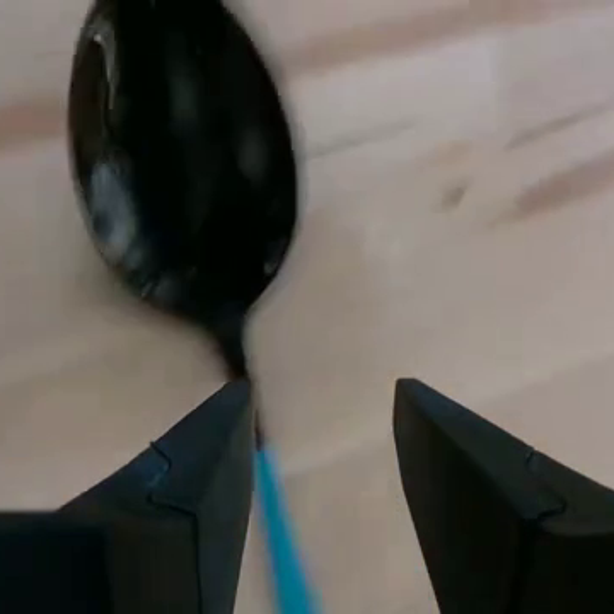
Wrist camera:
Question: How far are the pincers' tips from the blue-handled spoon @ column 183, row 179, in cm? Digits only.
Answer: 5.2

